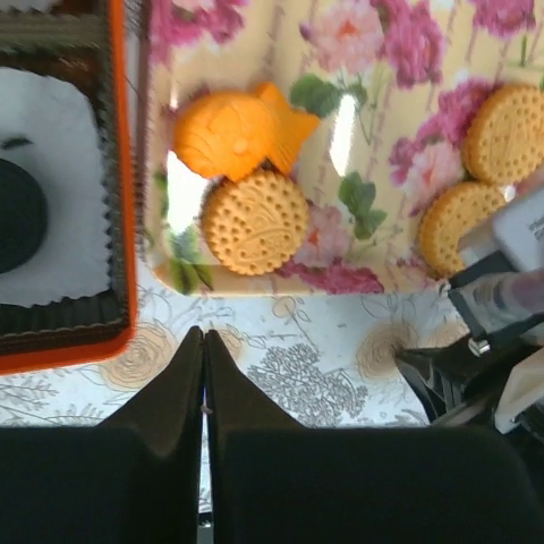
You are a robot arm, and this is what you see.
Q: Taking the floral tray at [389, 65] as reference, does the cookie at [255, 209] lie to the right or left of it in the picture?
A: Left.
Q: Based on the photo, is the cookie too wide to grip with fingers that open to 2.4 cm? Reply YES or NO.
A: YES.
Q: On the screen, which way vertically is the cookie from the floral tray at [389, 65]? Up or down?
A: Down.
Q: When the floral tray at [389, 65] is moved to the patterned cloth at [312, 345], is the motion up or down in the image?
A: Down.
